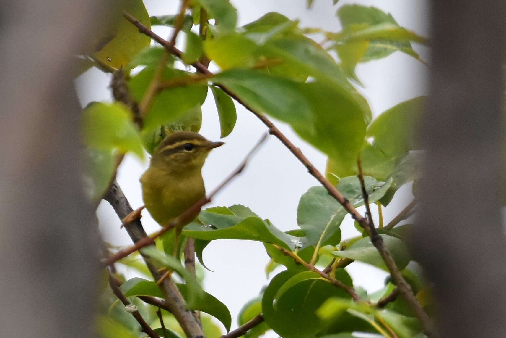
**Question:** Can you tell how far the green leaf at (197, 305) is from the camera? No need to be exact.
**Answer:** 49 centimetres from the camera.

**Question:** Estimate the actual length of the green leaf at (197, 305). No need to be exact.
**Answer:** I make the green leaf at (197, 305) about 6 centimetres.

